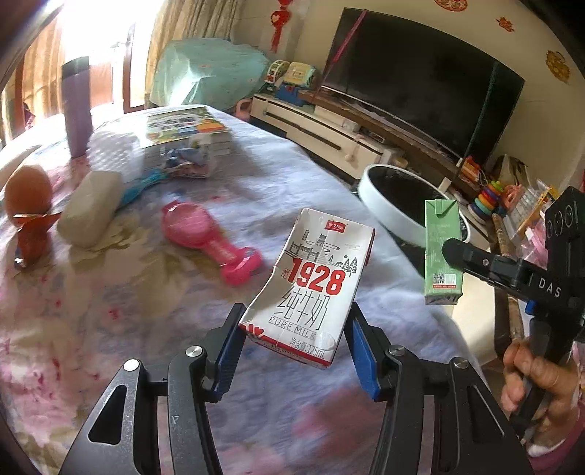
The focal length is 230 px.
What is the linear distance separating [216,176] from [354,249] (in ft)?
0.789

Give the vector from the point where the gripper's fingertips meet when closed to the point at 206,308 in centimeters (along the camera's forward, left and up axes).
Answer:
(3.7, 7.0, -1.0)

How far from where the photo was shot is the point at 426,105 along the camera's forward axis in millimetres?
953

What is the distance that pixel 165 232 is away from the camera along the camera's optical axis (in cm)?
19.8

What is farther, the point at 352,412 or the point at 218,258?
the point at 218,258

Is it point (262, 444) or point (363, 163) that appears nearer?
point (262, 444)

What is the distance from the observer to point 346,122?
121.2cm

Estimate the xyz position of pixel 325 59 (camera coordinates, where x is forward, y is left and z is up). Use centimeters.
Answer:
(130.7, -23.3, 150.5)

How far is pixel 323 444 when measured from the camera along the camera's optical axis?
0.377 feet

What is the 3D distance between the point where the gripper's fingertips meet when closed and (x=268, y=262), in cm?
8.8

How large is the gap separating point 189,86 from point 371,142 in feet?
4.604

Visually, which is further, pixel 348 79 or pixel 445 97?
pixel 348 79

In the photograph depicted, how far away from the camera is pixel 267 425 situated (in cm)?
11.9

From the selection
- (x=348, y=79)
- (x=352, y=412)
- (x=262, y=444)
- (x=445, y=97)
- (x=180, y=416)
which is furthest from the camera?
(x=348, y=79)

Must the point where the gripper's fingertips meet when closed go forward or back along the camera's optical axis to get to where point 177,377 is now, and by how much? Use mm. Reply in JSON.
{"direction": "back", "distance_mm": 71}

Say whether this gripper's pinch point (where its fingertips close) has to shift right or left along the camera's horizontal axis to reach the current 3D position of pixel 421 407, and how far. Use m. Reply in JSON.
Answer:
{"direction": "right", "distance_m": 0.036}

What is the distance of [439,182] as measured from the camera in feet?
3.641

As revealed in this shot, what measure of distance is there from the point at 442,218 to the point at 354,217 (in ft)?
0.411

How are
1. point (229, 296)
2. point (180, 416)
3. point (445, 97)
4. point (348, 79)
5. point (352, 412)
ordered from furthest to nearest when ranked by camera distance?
point (348, 79)
point (445, 97)
point (229, 296)
point (352, 412)
point (180, 416)

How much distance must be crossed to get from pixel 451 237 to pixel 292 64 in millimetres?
1822

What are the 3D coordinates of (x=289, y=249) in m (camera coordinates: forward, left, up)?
(0.132, 0.003, 0.001)

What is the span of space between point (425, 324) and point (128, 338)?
0.272m

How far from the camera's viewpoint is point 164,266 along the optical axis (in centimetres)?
18.1

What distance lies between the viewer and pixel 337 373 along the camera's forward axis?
0.513ft

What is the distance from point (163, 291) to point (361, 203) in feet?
0.893

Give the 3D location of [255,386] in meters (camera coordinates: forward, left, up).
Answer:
(0.138, 0.028, -0.094)

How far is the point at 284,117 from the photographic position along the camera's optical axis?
145.0 cm
